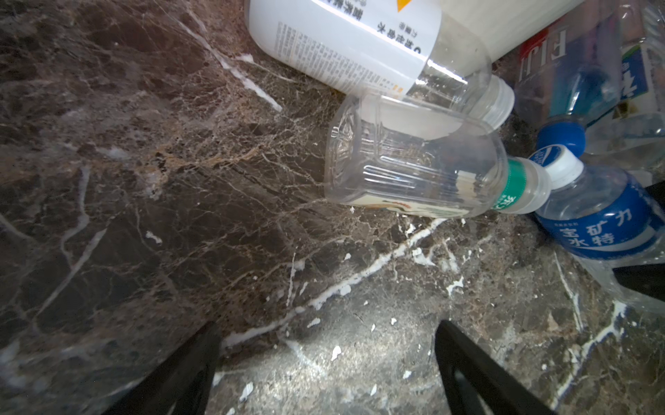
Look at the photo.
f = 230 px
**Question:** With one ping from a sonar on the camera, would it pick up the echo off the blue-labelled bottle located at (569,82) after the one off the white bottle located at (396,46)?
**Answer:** Yes.

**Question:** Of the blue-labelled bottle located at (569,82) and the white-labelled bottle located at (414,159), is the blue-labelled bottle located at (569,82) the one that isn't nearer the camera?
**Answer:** Yes.

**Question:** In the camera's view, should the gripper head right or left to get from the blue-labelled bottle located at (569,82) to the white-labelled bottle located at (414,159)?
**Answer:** Left.

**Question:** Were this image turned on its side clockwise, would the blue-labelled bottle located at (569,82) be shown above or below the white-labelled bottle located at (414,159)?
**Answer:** Below.

